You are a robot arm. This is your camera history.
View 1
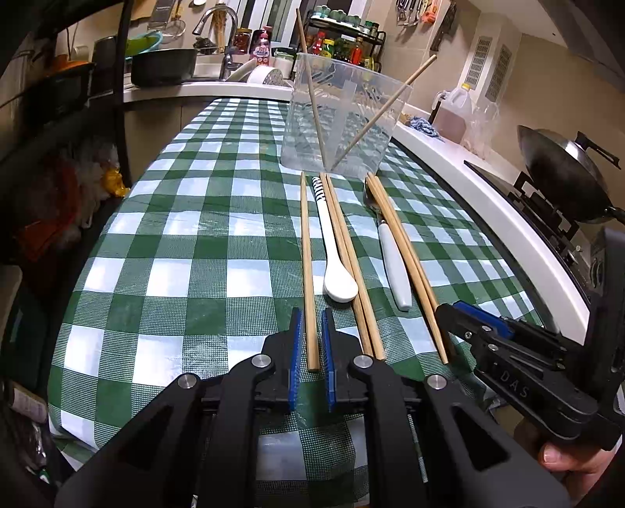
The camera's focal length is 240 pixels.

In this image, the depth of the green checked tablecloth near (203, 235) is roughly eighteen centimetres.
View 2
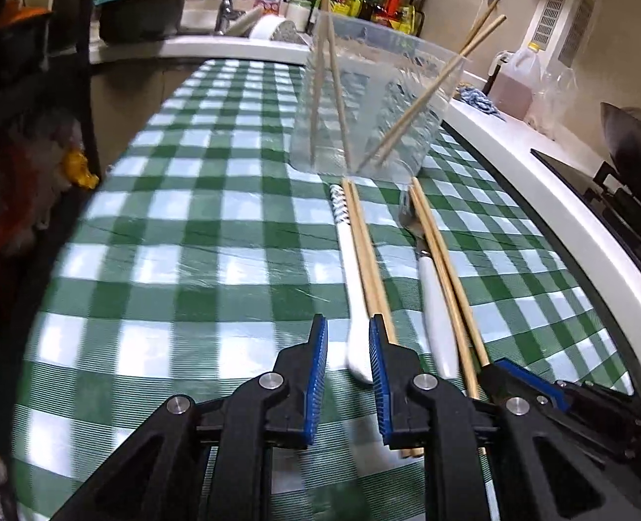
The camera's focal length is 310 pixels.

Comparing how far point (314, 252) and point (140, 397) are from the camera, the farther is point (314, 252).
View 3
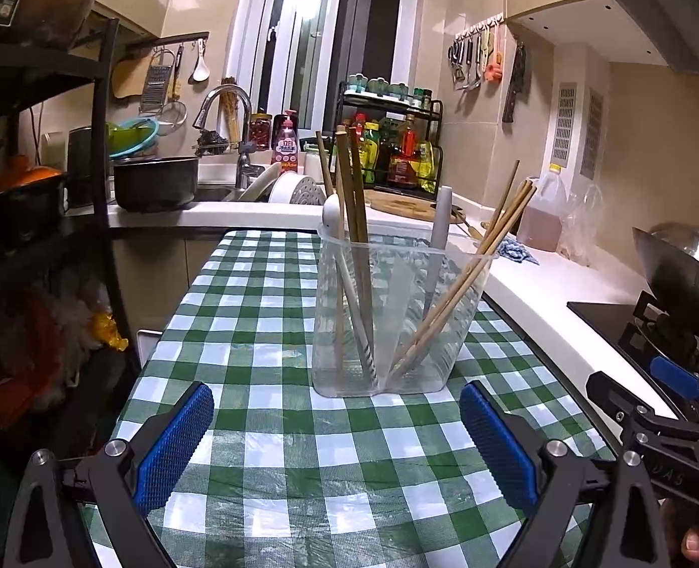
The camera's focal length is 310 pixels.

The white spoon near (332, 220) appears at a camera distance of twenty-two centimetres.
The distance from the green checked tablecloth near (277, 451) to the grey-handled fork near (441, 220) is twenty-three centimetres.
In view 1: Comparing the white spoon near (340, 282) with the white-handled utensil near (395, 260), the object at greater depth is the white-handled utensil.
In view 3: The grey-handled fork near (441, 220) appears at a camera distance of twenty-five centimetres.
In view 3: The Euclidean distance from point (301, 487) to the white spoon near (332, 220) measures twenty centimetres.
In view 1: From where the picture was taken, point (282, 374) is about eight centimetres away.
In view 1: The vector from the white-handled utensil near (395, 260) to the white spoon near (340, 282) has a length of six centimetres.
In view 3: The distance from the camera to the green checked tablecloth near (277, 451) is twenty-one centimetres.
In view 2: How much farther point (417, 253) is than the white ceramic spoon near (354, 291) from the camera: four centimetres.
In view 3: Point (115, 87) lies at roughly eighty-one centimetres from the camera.
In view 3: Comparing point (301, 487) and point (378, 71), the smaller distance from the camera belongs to point (301, 487).
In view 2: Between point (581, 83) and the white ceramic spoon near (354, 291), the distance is one hundred seven centimetres.
